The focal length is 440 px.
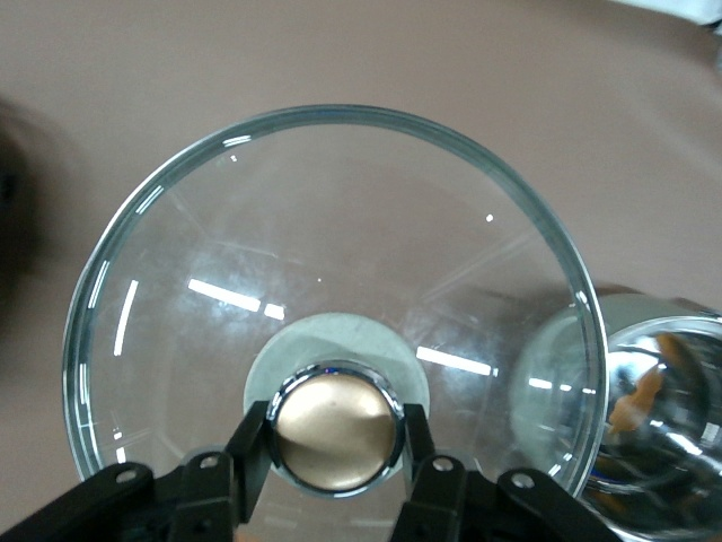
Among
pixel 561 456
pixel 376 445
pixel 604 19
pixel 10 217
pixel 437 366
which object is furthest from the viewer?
pixel 10 217

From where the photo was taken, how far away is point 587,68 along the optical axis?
0.498 meters

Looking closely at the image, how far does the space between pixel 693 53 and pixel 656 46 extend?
1.64 inches

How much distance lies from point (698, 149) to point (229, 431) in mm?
578

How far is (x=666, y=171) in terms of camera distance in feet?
1.657

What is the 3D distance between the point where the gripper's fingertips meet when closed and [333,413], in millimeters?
29

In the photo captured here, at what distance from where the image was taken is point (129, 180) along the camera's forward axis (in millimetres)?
534

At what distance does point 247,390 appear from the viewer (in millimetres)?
160

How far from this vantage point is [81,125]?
0.530 metres

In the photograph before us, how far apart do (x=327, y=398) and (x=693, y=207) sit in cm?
55.4

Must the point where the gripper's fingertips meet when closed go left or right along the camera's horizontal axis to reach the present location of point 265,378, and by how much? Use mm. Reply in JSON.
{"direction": "left", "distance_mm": 26}

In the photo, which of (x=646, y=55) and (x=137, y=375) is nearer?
(x=137, y=375)

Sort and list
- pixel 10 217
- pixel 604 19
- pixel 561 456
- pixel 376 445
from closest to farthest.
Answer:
pixel 376 445
pixel 561 456
pixel 604 19
pixel 10 217

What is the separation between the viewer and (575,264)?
0.195 m

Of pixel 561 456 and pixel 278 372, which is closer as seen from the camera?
pixel 278 372

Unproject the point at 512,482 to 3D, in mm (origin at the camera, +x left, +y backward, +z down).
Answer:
(-37, -107, 51)

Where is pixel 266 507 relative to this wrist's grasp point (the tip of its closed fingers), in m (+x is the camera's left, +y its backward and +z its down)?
(0.040, -0.057, 0.056)

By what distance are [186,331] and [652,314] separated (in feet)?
1.318

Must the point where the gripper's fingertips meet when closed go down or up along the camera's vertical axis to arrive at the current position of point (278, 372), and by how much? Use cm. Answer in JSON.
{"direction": "up", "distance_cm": 2.7}

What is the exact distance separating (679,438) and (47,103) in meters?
0.841

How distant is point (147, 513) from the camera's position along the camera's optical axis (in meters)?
0.103

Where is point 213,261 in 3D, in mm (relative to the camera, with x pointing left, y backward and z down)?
(75, -216, -7)

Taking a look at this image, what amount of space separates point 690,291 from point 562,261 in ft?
1.448

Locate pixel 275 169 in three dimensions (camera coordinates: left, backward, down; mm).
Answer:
(42, -208, -50)

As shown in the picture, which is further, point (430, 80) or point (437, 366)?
point (430, 80)

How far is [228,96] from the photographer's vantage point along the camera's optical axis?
0.520 m

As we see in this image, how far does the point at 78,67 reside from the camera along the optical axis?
52.3 cm
